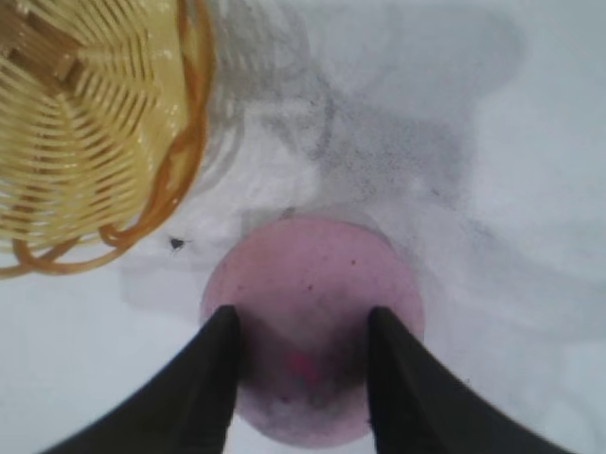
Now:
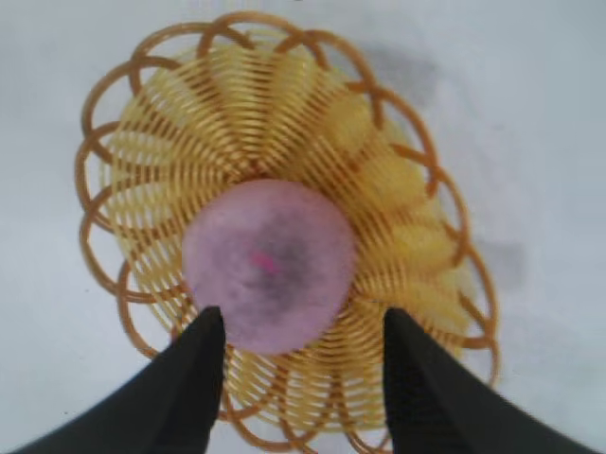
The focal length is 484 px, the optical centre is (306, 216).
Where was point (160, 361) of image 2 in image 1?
on the gripper
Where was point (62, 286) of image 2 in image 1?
out of view
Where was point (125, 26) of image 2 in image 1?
out of view
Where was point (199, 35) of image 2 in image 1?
out of view
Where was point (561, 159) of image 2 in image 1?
out of view
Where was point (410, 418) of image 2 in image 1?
on the gripper
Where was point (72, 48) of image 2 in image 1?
out of view
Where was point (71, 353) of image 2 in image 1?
out of view
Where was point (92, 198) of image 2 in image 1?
out of view
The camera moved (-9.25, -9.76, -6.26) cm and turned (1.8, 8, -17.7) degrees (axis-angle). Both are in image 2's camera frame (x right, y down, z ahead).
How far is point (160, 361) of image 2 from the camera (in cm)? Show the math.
In image 1: it moves with the camera, so can't triangulate
Depth ~ 9.3 cm
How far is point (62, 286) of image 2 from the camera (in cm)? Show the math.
In image 1: out of view, so can't triangulate
Depth ~ 23.7 cm
